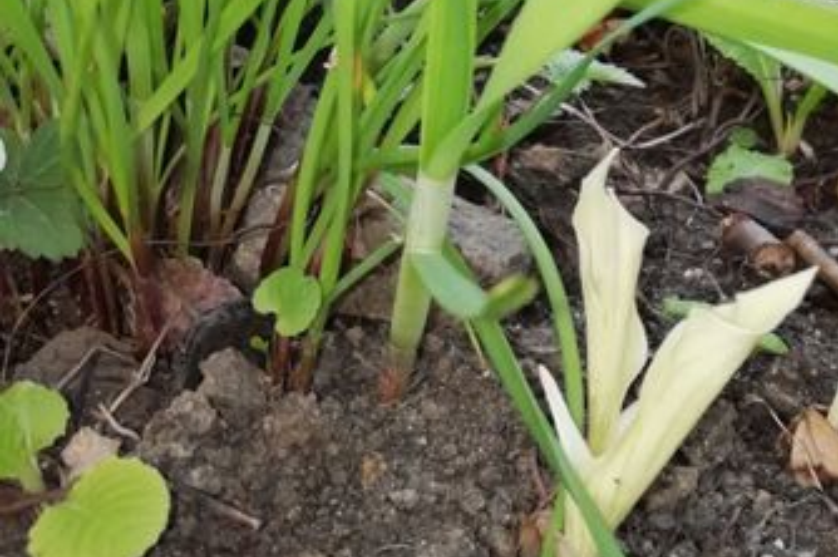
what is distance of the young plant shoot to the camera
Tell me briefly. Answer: In camera coordinates, the young plant shoot has a depth of 44.0 centimetres.
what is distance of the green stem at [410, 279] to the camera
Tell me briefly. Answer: In camera coordinates, the green stem at [410, 279] has a depth of 46.1 centimetres.
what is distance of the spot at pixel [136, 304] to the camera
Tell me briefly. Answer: In camera coordinates, the spot at pixel [136, 304] has a depth of 48.3 centimetres.
